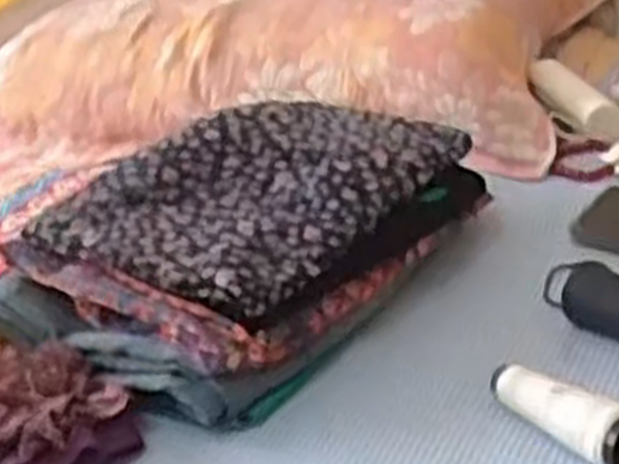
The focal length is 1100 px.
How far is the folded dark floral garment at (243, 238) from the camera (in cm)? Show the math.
Edge pixels: (4, 251), (486, 192)
True size ≈ 36.9 cm
Apparent size = √((486 − 4)² + (251 − 192)²) = 486 px
Depth = focal length × true size ÷ apparent size = 1100 × 36.9 ÷ 486 = 83.5 cm
